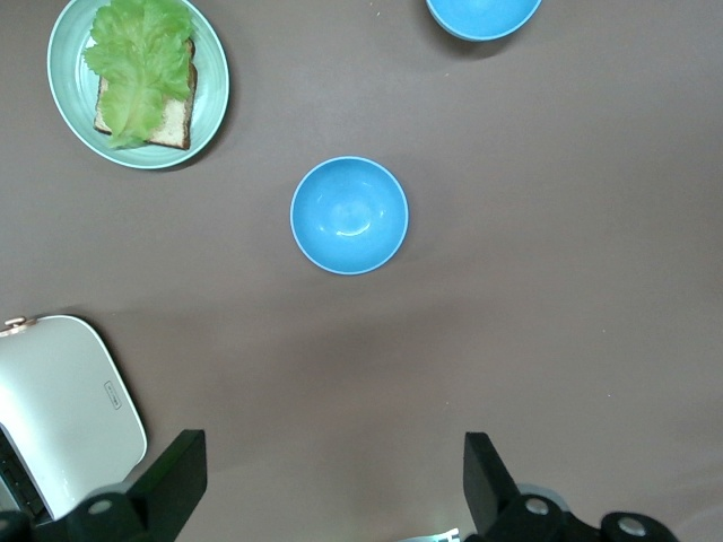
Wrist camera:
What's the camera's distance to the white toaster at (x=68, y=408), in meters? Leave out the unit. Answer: 0.485
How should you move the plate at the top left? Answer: Keep it level so the bread and lettuce don't slide off.
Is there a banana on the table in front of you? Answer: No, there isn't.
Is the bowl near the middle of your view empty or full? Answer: Empty
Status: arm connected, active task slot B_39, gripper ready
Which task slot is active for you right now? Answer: B_39
